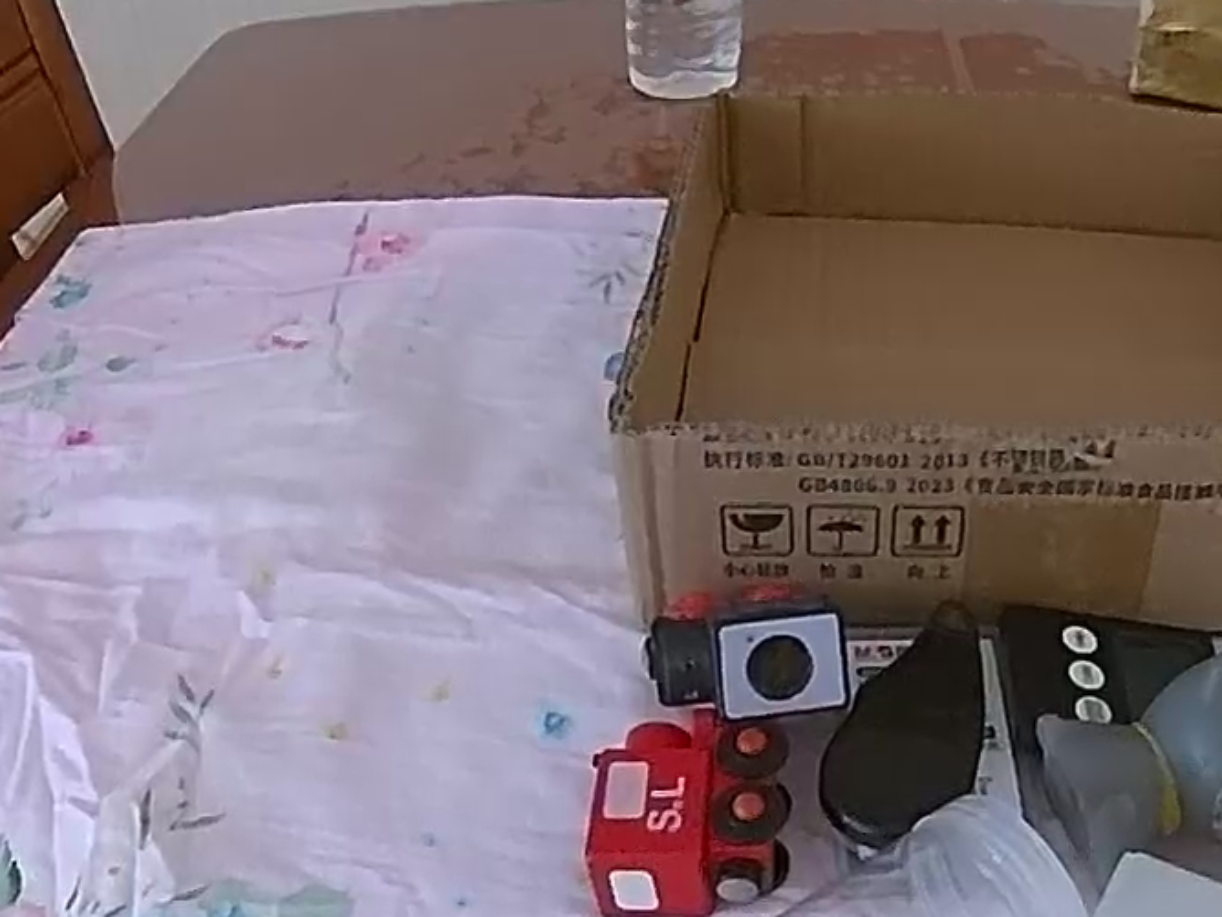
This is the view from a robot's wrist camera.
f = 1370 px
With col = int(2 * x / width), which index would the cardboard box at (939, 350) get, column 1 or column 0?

Column 1

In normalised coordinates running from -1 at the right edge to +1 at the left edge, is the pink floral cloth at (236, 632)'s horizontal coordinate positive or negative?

Positive

